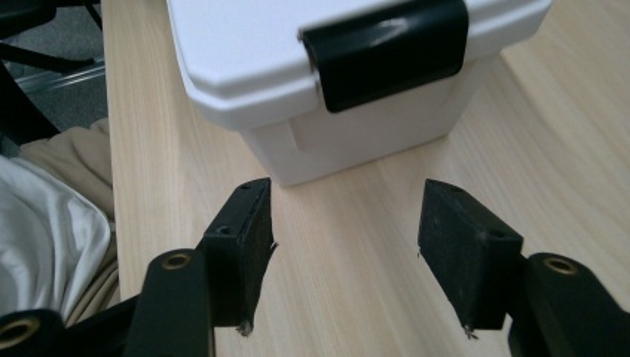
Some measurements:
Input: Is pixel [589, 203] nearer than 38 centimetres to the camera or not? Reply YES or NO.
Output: YES.
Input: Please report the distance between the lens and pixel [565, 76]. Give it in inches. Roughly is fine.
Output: 11 inches or so.
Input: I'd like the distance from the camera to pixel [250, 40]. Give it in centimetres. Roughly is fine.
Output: That's 14 centimetres.
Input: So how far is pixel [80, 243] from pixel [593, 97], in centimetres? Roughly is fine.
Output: I get 51 centimetres.
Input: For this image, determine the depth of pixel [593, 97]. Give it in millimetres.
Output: Looks like 271 millimetres.
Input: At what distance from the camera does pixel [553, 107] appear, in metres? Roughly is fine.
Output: Roughly 0.27 metres.
